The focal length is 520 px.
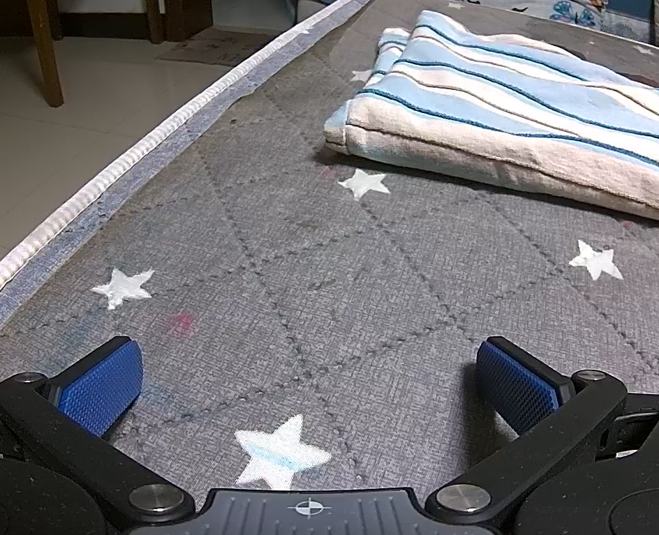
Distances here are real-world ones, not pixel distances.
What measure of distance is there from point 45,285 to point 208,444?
94 mm

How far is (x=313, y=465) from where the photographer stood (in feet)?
0.433

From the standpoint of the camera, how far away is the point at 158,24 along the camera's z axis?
7.139ft

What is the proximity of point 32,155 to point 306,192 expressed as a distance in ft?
5.387

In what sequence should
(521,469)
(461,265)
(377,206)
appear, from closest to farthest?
(521,469), (461,265), (377,206)

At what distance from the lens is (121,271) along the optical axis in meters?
0.184

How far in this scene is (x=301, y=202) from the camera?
218 mm

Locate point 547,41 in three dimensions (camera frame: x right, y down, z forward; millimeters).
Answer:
(198, -198, 407)

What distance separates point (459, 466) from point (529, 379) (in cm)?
3.7

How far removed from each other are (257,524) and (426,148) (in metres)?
0.191

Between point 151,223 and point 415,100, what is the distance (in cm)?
13.3

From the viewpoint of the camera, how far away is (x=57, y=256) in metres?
0.189

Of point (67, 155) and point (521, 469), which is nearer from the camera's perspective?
point (521, 469)

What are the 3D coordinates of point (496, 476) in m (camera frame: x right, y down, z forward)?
(0.024, 0.030, 0.069)

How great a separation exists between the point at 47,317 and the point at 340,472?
113mm

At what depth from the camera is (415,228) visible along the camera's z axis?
0.206 metres

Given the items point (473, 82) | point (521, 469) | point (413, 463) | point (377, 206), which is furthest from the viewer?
point (473, 82)

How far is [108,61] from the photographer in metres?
2.088

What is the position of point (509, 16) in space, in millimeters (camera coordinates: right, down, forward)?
(184, -248, 458)

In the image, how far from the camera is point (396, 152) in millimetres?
227

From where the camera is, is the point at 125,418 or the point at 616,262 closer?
the point at 125,418

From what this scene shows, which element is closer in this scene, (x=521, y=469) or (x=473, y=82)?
(x=521, y=469)

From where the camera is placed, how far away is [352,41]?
0.373 metres
